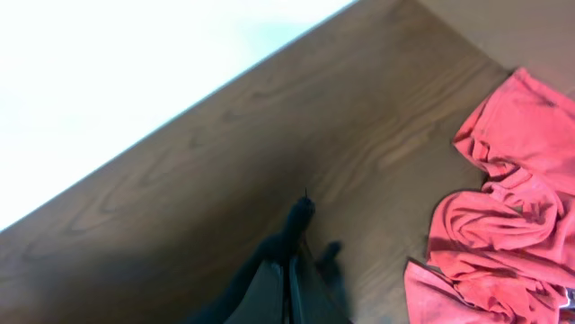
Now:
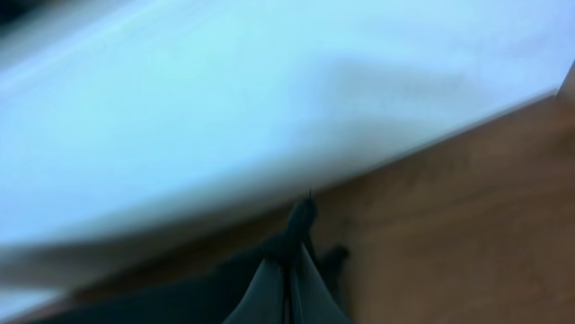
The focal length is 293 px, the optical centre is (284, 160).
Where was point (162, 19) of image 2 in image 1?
out of view
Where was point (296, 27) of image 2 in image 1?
out of view
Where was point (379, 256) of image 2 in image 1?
[280, 108]
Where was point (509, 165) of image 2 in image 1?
[362, 30]
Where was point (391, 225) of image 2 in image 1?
[287, 87]
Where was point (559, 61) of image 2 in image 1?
out of view
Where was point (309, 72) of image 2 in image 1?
out of view
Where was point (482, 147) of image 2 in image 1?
[346, 21]
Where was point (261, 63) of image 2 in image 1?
out of view
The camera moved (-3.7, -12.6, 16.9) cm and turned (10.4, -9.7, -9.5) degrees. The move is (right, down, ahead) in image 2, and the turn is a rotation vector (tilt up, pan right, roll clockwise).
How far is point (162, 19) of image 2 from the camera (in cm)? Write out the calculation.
Match in image 1: out of view, so can't triangulate
Estimated depth ≈ 24.0 cm
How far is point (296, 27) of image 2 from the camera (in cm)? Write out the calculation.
Match in image 1: out of view, so can't triangulate
Estimated depth ≈ 27.1 cm
